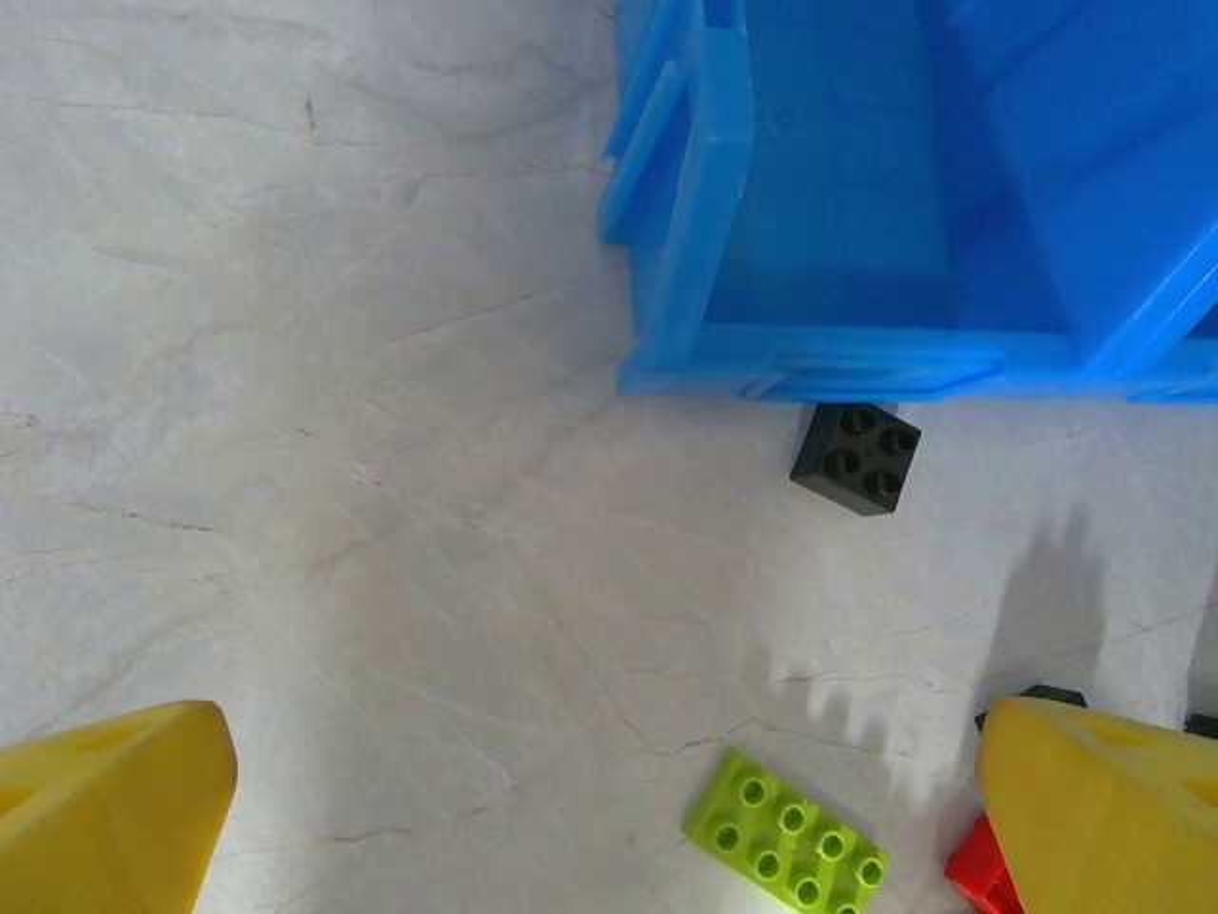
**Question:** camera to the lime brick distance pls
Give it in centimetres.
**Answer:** 23.6 centimeters

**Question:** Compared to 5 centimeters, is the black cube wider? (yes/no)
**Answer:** no

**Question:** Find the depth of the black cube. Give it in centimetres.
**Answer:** 25.0 centimeters

